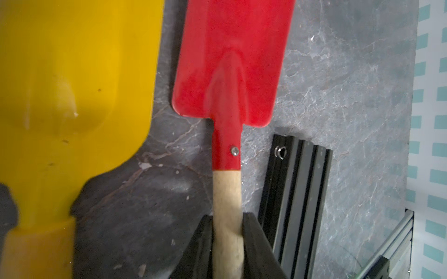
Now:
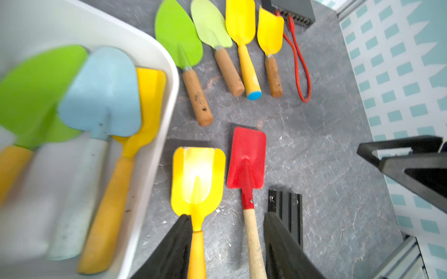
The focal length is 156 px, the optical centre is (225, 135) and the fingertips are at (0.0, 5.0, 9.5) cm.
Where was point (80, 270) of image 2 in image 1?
out of view
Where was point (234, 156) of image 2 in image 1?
[199, 31]
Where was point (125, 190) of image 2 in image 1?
out of view
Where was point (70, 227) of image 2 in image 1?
out of view
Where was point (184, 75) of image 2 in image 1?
out of view
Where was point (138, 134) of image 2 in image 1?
out of view
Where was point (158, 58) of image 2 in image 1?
out of view
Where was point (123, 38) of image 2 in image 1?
out of view
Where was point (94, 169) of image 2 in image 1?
out of view
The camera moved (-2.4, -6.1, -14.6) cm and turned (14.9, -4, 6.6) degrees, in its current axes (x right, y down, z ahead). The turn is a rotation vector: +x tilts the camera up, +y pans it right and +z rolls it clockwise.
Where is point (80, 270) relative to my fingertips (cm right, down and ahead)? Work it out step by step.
Match in image 1: out of view, so can't triangulate
Depth by eye ≈ 13.8 cm
Right of the camera ≈ -12.9 cm
Down from the camera ≈ 11.2 cm
Offset = (right, down, depth) − fingertips = (-12.9, 11.2, 13.8) − (0.0, 5.0, 9.5) = (-12.9, 6.2, 4.3) cm
Between the fingers? no
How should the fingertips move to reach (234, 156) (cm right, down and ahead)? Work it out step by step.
Match in image 1: (199, 31)
Lens distortion: small
Corrected for the turn = (199, 31) rotated by (-14.9, 4, -6.6) degrees = (204, 85)
Disparity in y = 85 − 156 = -71 px
Pixels from centre = 85 − 135 = -50 px
Depth = (focal length × move down − pixels from centre × move ahead) / disparity = (156 × (-6.1) − (-50) × (-14.6)) / (-71) = (-951.6 − 730) / (-71) = -1681.6 / (-71) = 23.7 cm
Right of the camera = (x − centre x) × depth / focal length = (234 − 225) × 23.7 / 156 = 1.4 cm
Down from the camera = (y − centre y) × depth / focal length = (156 − 135) × 23.7 / 156 = 3.2 cm
Offset = (right, down, depth) − fingertips = (1.4, 3.2, 23.7) − (0.0, 5.0, 9.5) = (1.4, -1.8, 14.2) cm
Between the fingers? no
